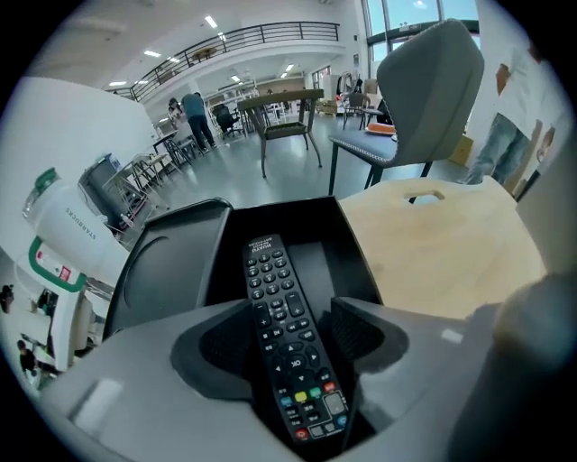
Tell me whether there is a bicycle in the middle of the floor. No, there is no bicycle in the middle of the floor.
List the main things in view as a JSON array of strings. ["remote control", "black box", "light wooden board", "chairs", "white and green robot arm", "people", "tables", "upper-level railing", "windows", "ceiling lights"]
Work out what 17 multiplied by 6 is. 17 multiplied by 6 is 102.
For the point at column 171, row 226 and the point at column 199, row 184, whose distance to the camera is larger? the point at column 199, row 184
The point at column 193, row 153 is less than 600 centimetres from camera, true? yes
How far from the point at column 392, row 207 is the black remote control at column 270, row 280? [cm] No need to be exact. 21 centimetres
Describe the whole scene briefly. A gripper is positioned over an open black container with a remote control in it, beside a light wooden board. Behind it is a bright, spacious room with chairs, tables and a few people. An upper level with a dark railing overlooks the room.
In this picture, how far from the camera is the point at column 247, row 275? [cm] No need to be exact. 12 centimetres
